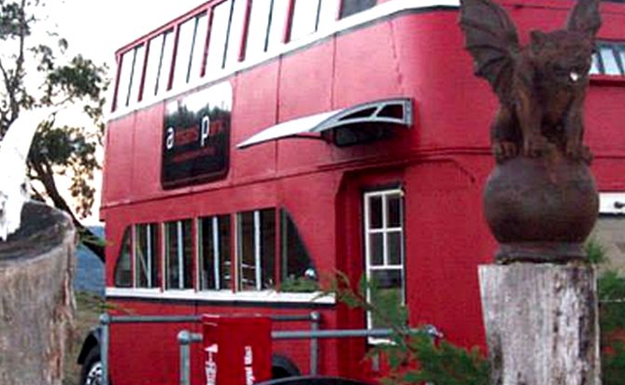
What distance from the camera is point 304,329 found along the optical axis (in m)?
9.33

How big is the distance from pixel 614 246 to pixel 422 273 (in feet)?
3.78

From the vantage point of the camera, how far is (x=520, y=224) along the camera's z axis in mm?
3805

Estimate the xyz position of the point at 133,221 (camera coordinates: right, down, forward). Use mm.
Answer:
(-1790, 285, 13418)

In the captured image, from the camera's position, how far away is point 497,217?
12.7 feet

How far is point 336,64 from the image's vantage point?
348 inches

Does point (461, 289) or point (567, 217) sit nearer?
point (567, 217)

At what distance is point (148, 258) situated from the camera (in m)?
13.0

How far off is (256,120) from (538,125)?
20.7ft

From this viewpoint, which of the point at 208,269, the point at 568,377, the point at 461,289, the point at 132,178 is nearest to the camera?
the point at 568,377

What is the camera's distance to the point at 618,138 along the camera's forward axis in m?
8.11

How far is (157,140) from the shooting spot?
12.8m

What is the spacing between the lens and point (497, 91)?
4139mm

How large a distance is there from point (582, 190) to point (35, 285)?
1.84m

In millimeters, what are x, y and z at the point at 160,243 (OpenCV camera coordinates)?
(-1431, 479, 12633)

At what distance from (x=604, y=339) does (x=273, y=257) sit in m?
5.21

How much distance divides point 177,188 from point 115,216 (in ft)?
7.09

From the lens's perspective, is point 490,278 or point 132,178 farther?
point 132,178

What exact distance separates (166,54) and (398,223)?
5.03 metres

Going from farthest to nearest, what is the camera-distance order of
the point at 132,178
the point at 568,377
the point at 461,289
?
the point at 132,178 → the point at 461,289 → the point at 568,377

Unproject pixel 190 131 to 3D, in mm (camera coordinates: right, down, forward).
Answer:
(-1062, -530, 11707)

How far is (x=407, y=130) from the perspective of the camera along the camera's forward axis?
8.01 m

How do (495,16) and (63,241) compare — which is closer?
(63,241)
